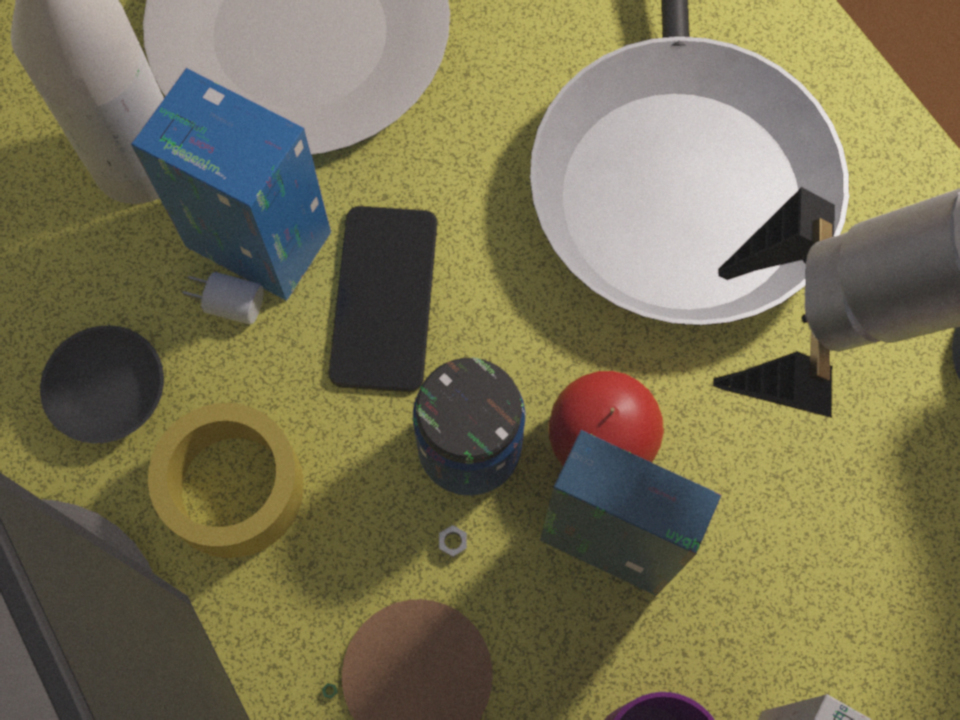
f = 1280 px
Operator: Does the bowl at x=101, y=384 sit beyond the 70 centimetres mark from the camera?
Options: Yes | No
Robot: Yes
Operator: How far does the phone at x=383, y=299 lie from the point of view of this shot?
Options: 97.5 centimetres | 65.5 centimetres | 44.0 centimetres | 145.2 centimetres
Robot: 97.5 centimetres
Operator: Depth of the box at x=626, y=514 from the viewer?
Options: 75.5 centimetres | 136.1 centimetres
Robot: 75.5 centimetres
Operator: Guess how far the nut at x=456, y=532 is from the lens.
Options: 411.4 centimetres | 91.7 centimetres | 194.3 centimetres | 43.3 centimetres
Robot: 91.7 centimetres
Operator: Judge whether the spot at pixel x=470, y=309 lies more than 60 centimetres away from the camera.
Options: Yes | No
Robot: Yes
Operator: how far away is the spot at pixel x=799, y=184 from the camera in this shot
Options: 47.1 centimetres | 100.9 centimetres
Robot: 100.9 centimetres
